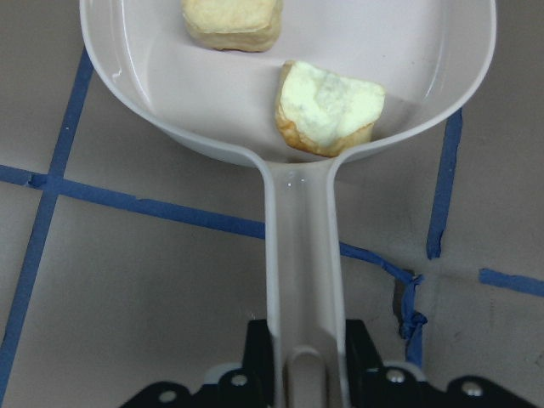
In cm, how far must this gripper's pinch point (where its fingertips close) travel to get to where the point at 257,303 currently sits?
7.8

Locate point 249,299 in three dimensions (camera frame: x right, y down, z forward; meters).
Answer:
(-0.015, 0.056, 0.235)

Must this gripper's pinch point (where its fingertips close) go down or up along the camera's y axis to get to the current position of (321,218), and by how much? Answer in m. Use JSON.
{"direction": "up", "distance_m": 0.052}

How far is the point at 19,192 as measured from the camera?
0.24 meters

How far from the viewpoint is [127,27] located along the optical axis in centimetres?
21.3

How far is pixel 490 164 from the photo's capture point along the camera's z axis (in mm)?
246

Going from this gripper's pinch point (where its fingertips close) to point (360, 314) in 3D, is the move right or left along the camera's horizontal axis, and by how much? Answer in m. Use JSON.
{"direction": "right", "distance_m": 0.039}

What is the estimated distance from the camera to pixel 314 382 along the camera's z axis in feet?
0.44

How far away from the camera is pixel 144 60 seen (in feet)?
0.73

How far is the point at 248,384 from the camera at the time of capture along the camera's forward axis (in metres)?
0.11

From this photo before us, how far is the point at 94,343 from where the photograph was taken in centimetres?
23.2

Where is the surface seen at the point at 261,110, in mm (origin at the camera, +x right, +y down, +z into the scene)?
(-7, -54, 223)

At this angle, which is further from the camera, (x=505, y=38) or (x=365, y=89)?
(x=505, y=38)

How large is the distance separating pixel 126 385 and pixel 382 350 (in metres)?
0.15

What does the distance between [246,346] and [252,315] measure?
10.0 centimetres

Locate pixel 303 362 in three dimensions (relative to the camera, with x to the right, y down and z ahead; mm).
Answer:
(10, 54, 136)

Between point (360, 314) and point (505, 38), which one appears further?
point (505, 38)

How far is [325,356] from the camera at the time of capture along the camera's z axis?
0.14 m

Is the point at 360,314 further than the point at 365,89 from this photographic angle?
Yes

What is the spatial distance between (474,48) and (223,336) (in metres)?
0.21

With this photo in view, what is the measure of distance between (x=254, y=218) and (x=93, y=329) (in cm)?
11.5

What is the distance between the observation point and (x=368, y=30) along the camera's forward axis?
0.749 feet

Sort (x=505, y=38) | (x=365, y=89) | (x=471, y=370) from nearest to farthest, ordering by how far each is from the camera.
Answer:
1. (x=365, y=89)
2. (x=471, y=370)
3. (x=505, y=38)

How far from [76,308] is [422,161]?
0.23 m

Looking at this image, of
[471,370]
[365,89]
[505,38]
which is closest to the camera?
[365,89]

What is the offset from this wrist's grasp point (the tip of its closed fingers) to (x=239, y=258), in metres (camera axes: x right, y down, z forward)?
(-0.034, -0.025, 0.078)

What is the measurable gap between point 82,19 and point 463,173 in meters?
0.23
